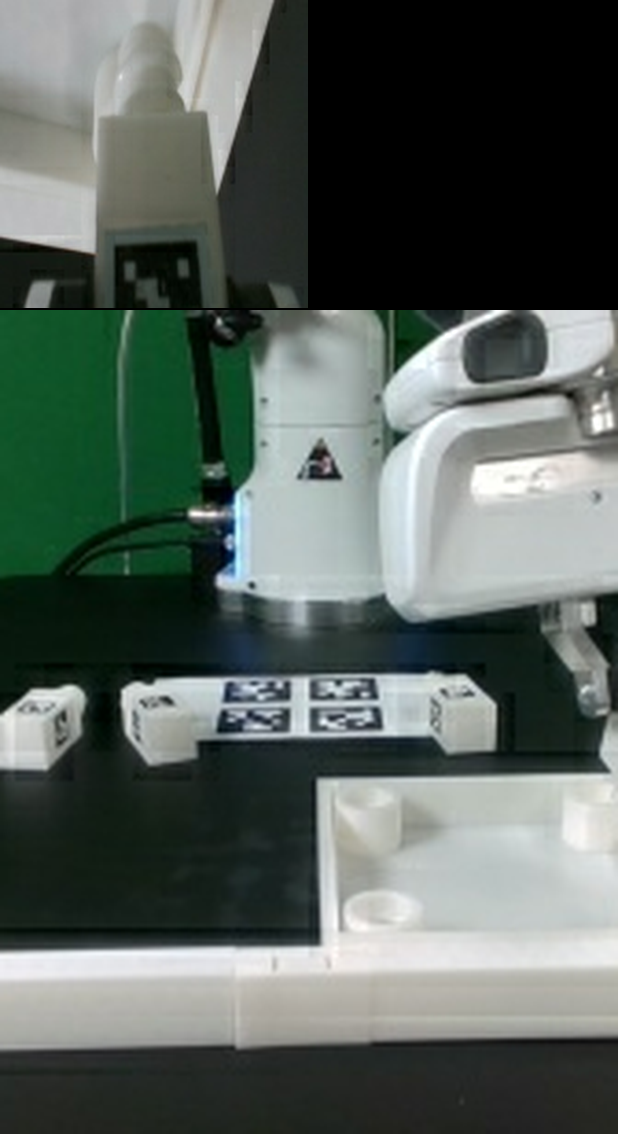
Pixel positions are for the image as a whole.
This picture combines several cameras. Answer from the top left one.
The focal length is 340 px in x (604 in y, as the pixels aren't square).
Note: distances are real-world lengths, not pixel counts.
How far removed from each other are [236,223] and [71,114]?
0.11 m

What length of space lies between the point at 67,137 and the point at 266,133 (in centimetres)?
11.3

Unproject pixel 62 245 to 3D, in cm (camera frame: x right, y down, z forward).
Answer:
(-4.7, 2.6, 17.3)

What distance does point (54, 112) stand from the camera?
172 mm

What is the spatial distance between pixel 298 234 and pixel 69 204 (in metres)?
0.15

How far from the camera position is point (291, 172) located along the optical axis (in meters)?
0.21

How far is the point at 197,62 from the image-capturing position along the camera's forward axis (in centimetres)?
14.7

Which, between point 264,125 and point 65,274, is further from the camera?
point 65,274

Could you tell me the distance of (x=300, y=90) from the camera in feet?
0.62

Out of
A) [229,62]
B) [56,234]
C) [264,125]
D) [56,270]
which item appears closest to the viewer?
[229,62]

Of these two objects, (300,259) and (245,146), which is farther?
(300,259)

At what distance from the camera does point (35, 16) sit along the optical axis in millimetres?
153

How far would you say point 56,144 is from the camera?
167 millimetres

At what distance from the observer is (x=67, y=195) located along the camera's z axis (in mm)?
162

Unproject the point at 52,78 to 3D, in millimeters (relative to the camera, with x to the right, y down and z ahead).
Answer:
(-51, -21, 165)

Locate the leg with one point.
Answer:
(154,193)

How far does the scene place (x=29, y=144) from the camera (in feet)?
0.53

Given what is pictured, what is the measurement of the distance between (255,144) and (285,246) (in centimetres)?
6.1
